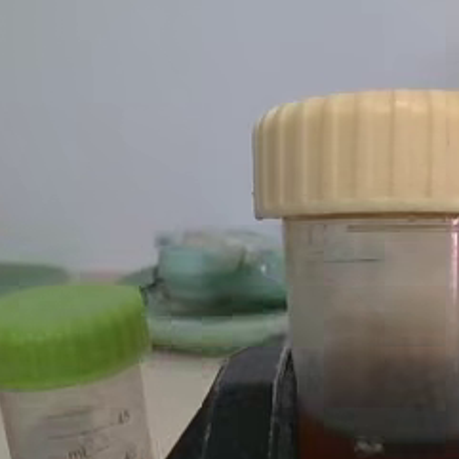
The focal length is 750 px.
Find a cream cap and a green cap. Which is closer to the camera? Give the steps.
Cream cap: at (372, 153), depth ≈ 7.1 cm
Green cap: at (59, 336), depth ≈ 14.5 cm
Comparison: 7.1 < 14.5
Closer: cream cap
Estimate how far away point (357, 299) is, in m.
0.078
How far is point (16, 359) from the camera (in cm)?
14.3
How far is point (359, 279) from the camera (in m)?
0.077
